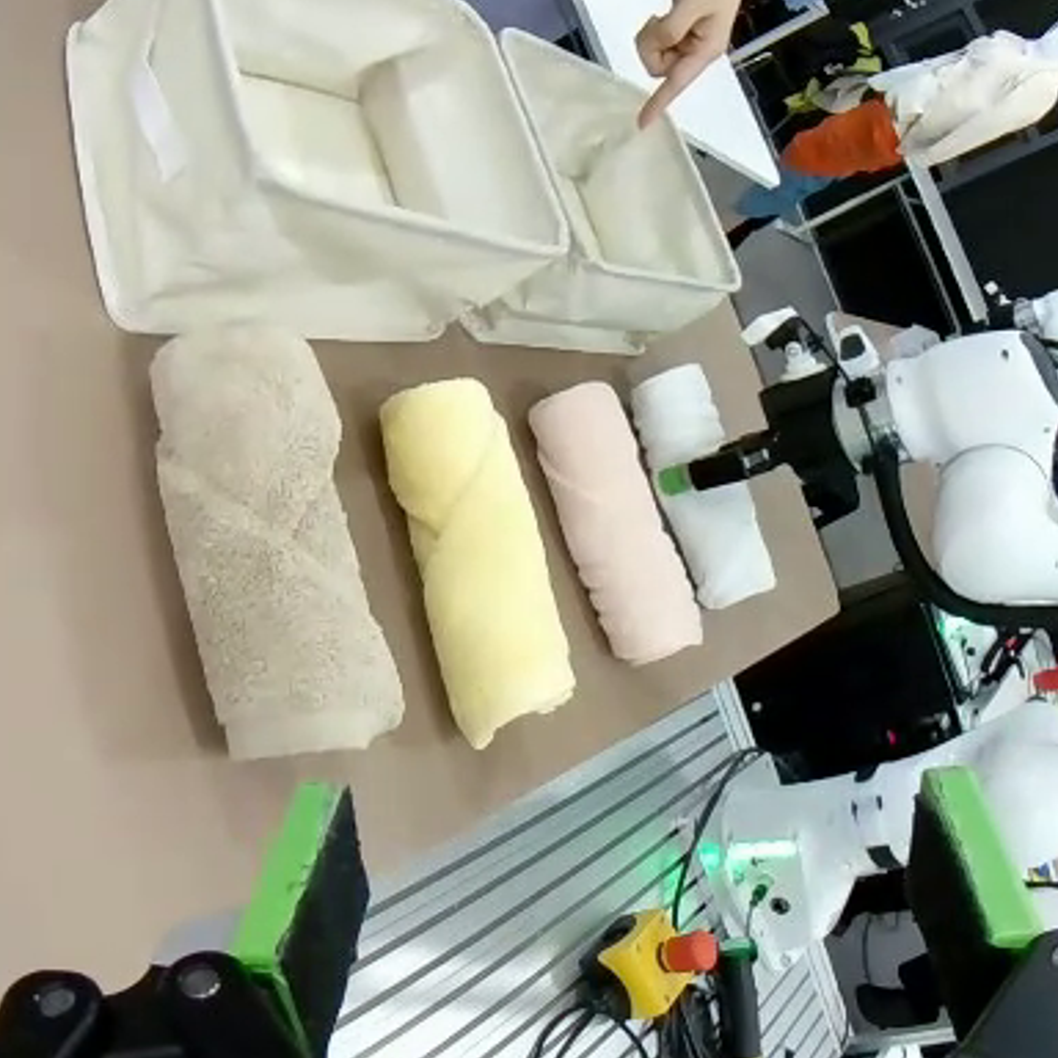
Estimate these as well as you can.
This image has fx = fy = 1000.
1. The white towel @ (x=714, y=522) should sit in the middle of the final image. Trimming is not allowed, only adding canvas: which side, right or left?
right
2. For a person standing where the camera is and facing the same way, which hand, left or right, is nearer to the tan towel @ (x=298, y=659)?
left
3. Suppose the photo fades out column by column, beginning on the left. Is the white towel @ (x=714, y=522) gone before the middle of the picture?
no
